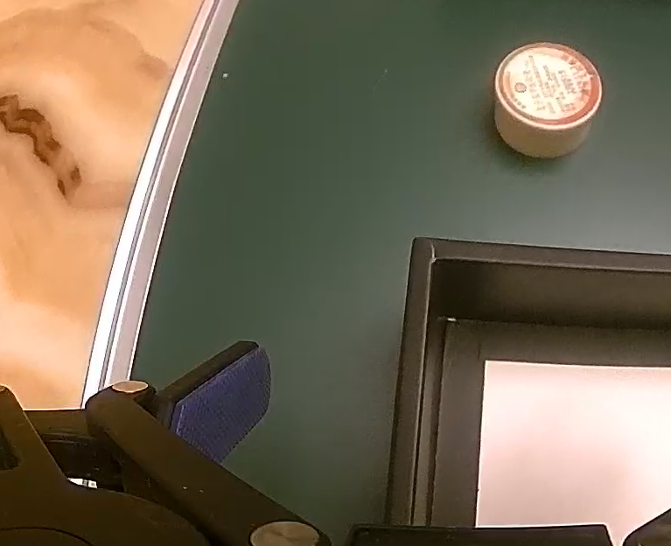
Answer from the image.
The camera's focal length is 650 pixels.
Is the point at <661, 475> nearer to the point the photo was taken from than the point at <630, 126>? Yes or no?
Yes.

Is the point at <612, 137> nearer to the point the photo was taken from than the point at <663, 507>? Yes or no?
No.

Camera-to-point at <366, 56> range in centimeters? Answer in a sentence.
The distance between the lens and the point at <366, 56> is 26.9 cm.

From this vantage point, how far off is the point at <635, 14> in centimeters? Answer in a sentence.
The photo places the point at <635, 14> at a depth of 25.6 cm.

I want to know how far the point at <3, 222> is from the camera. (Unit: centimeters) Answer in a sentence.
The point at <3, 222> appears at a camera distance of 28.4 cm.

